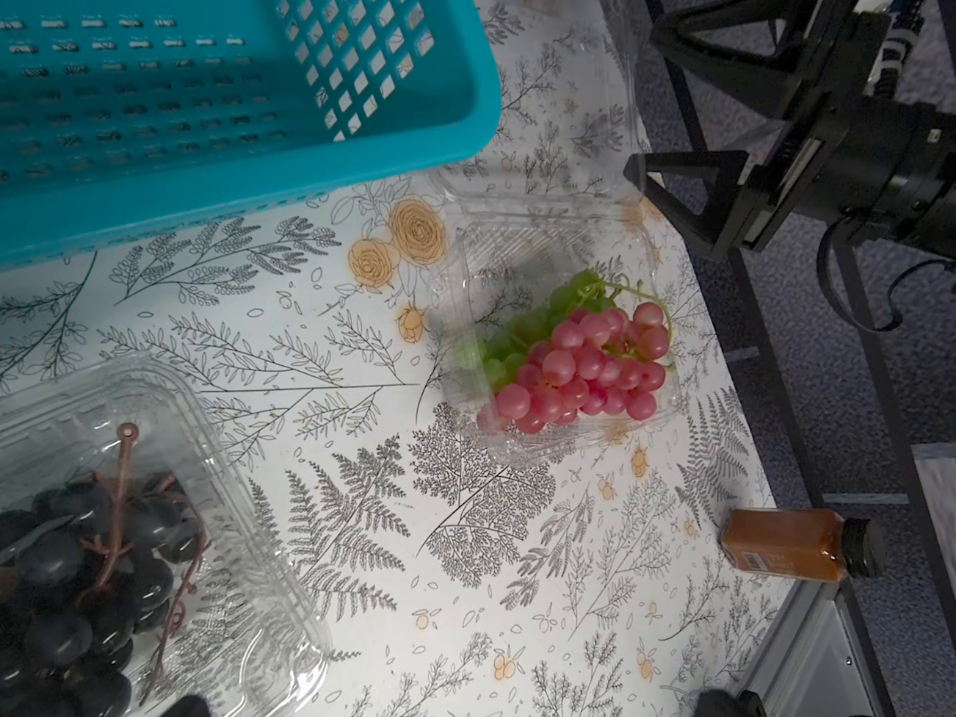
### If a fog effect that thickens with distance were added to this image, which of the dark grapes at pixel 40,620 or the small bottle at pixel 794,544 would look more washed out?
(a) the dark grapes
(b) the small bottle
b

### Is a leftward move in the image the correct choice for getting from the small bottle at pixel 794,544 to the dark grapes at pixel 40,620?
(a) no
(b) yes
b

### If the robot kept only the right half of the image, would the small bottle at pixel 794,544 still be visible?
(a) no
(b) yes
b

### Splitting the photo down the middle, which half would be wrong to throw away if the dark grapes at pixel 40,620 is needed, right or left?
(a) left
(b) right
a

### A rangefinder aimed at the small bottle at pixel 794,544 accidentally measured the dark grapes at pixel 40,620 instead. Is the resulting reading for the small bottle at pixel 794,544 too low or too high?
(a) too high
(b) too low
b

